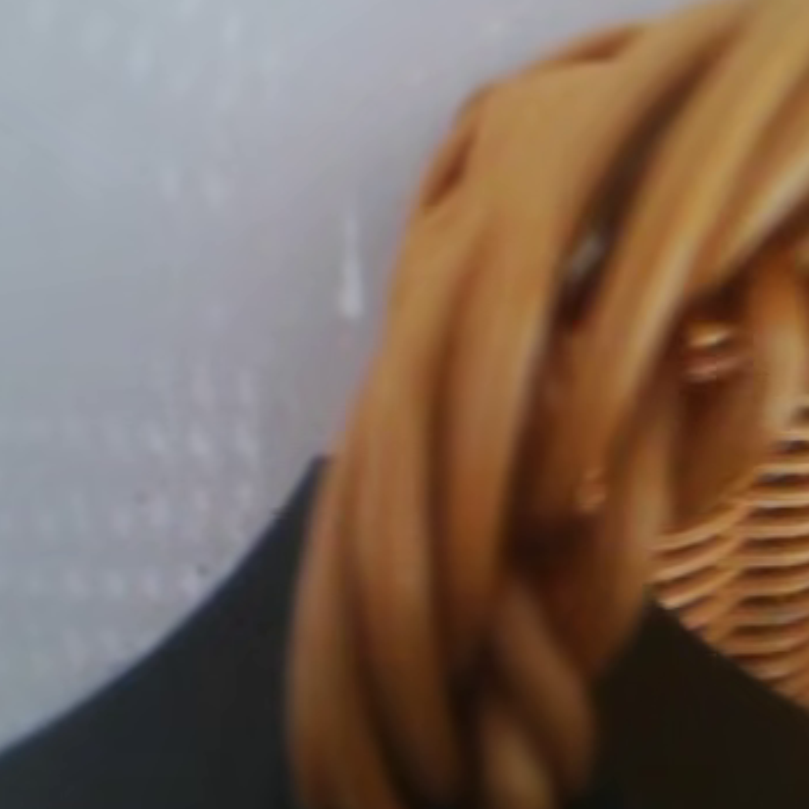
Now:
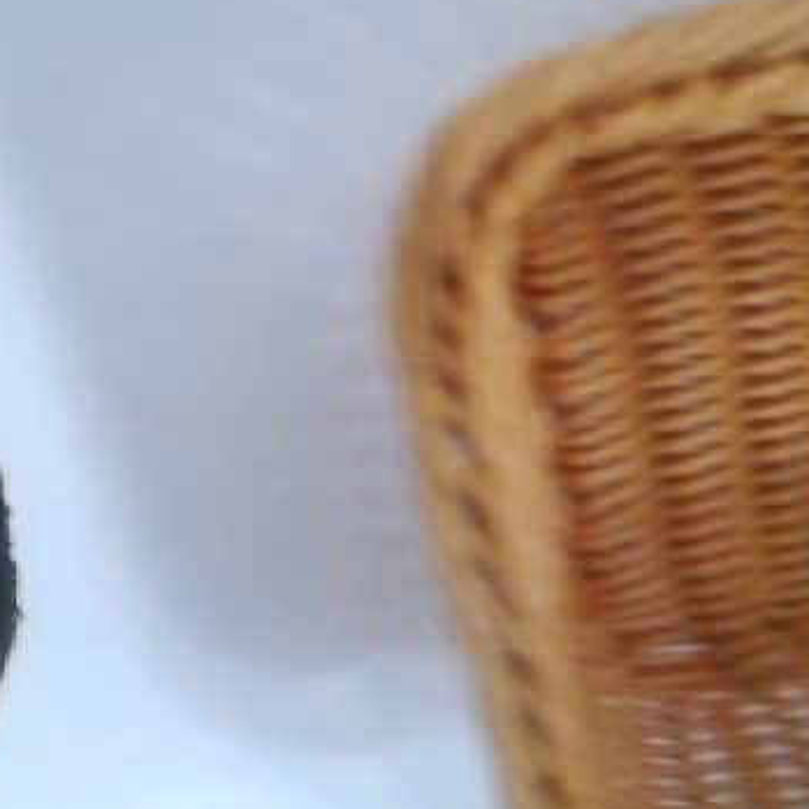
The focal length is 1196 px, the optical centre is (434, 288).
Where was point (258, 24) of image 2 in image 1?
out of view
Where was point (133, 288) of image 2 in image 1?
out of view
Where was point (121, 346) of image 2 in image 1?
out of view
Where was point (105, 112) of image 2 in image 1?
out of view
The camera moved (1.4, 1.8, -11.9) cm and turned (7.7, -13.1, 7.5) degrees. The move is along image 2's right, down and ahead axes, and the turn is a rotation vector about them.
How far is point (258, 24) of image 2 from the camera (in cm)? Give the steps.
In image 1: out of view, so can't triangulate
Depth ≈ 24.4 cm
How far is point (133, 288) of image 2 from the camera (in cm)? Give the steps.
In image 1: out of view, so can't triangulate
Depth ≈ 25.4 cm
